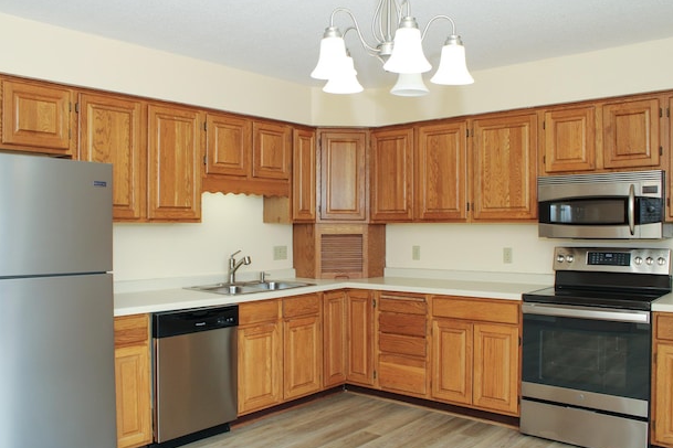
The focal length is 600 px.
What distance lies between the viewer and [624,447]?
3285 millimetres

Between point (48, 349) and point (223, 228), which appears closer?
point (48, 349)

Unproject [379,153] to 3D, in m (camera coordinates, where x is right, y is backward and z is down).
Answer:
(0.34, -4.69, -0.55)

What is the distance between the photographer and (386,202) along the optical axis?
15.2ft

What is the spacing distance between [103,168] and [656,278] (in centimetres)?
323

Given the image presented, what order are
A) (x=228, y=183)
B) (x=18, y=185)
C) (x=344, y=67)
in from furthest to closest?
(x=228, y=183)
(x=18, y=185)
(x=344, y=67)

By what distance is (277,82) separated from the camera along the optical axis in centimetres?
440

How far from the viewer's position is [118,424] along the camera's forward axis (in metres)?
3.12

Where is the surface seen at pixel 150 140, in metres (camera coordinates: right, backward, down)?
(-1.11, -3.59, -0.50)

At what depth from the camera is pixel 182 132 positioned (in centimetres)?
377

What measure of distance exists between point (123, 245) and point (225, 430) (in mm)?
1314

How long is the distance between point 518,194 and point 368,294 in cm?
127

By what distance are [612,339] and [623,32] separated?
170 cm

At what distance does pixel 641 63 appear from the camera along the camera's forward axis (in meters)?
3.56

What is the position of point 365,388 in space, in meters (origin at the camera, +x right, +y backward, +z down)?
(0.21, -4.48, 1.23)

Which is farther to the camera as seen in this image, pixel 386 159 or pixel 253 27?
pixel 386 159

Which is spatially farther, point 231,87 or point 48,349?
point 231,87

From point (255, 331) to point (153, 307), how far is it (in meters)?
0.78

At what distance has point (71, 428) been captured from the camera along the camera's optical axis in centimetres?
282

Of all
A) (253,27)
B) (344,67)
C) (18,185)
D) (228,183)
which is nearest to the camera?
(344,67)

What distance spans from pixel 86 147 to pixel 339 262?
216 centimetres

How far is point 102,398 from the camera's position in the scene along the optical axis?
9.63ft

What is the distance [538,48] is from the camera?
3646mm
